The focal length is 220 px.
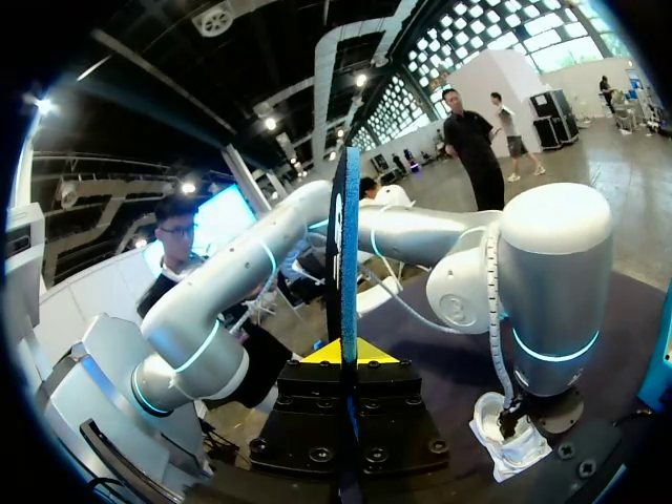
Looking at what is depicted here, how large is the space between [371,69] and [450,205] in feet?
16.30

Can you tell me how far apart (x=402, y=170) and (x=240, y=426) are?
24.470ft

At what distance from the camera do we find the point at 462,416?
0.36m

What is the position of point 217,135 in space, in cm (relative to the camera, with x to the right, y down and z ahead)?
(-350.7, -322.1, 439.7)

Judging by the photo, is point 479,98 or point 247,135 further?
point 247,135

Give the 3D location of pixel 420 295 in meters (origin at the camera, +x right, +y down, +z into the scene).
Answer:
(0.286, 0.154, 0.872)

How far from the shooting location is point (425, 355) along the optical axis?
1.967 feet

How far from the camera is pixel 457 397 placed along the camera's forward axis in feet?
1.37

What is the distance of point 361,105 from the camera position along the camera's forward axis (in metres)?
6.15

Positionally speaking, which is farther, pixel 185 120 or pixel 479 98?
pixel 479 98

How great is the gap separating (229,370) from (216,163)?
273.63 inches

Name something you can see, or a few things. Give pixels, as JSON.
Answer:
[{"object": "insole", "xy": [343, 240]}]

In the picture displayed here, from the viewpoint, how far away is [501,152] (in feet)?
14.25

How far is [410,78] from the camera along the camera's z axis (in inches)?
204.29

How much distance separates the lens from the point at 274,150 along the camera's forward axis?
21.638 ft

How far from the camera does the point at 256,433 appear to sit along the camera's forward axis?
1.43 m

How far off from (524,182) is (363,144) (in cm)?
525.3

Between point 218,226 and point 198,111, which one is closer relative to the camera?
point 218,226
